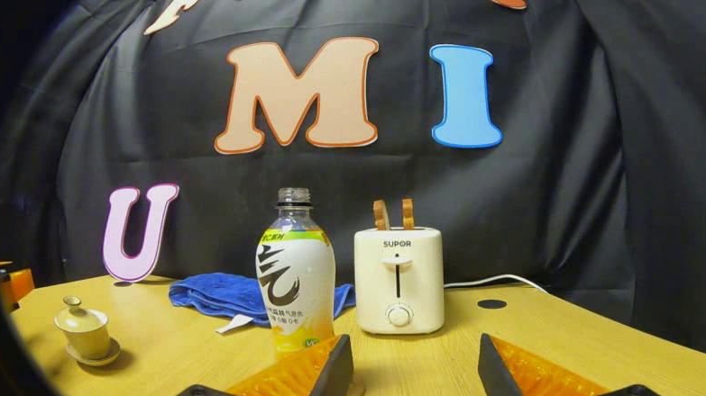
Of the folded blue towel at <233, 297> and pixel <213, 382>, which lies nearer to the camera?
pixel <213, 382>

Please tell me the depth of the coaster at <355, 393> as seen from the camera. No need to be exact.
9 inches

please estimate depth for the toaster at <398, 280>
No need to be exact.
14 inches

Depth estimate for pixel <510, 357>, please. No need to be exact.
4 inches

What is the distance between the camera and pixel <361, 297>? No need to be exact.
15 inches

what depth is pixel <395, 151> at
No need to be exact.
25 inches

Pixel <471, 188>: less than 30 inches from camera?
yes

